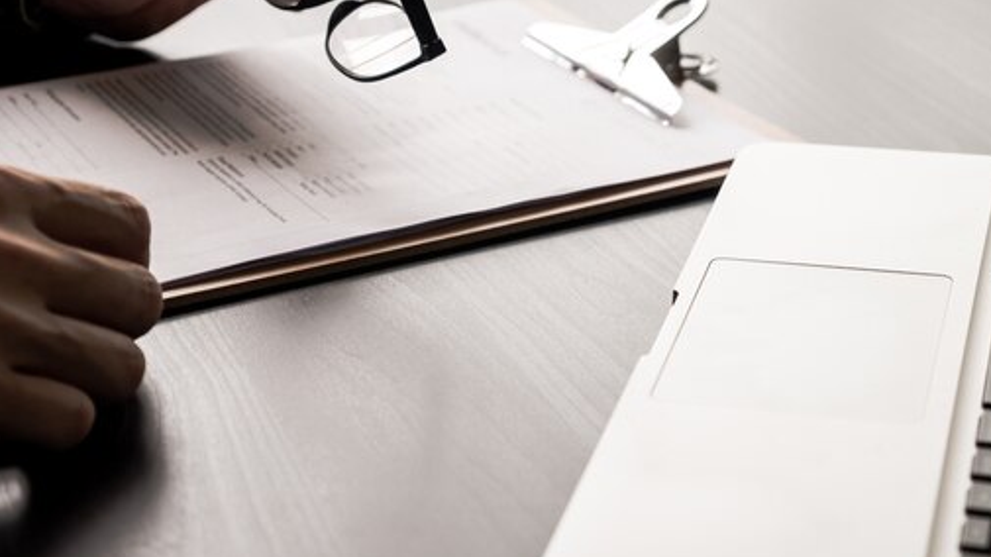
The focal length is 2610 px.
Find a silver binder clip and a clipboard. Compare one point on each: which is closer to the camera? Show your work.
Silver binder clip: at (636, 53), depth ≈ 109.6 cm
Clipboard: at (546, 212), depth ≈ 97.8 cm
Depths: 97.8 < 109.6
Closer: clipboard
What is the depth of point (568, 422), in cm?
85.8
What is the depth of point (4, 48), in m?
1.172
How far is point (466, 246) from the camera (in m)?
0.965
